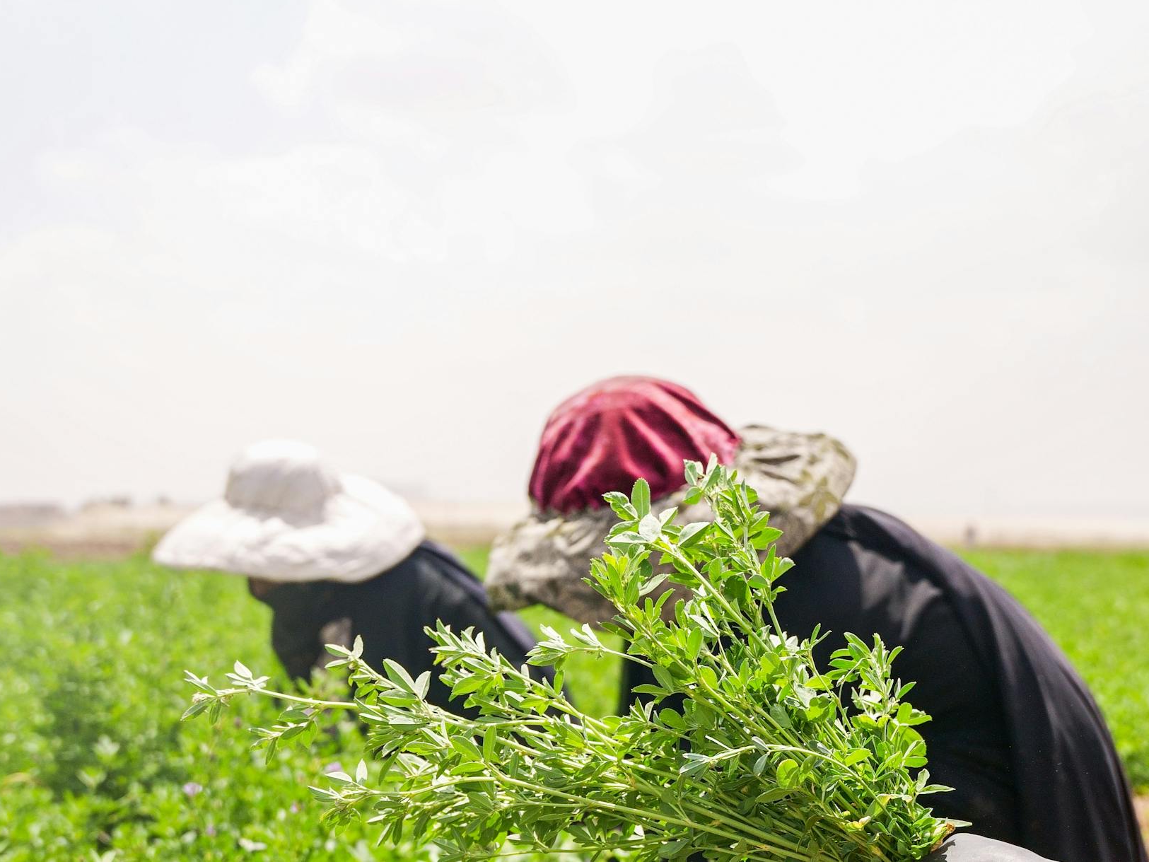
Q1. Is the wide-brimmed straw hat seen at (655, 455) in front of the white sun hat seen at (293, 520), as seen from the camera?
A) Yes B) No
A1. A)

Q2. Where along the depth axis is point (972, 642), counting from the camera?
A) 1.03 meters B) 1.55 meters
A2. B)

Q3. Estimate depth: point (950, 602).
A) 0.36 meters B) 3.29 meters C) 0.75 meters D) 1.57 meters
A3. D)

